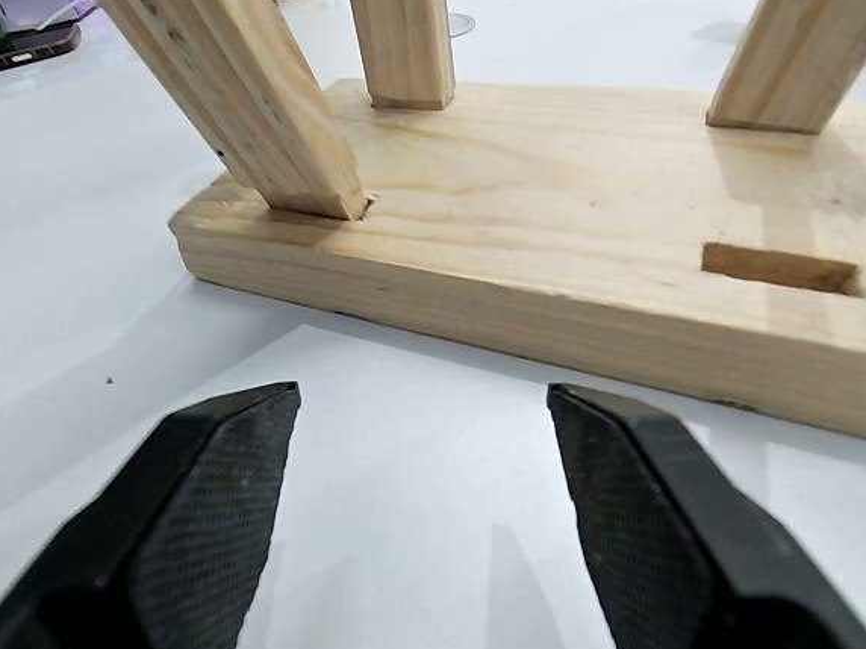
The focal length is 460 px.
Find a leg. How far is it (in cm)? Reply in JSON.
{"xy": [819, 23], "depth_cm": 13.5}
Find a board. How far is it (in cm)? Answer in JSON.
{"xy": [539, 223], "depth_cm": 14.1}
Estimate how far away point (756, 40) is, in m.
0.145
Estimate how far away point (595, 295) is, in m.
0.119
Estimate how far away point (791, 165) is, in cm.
14.6
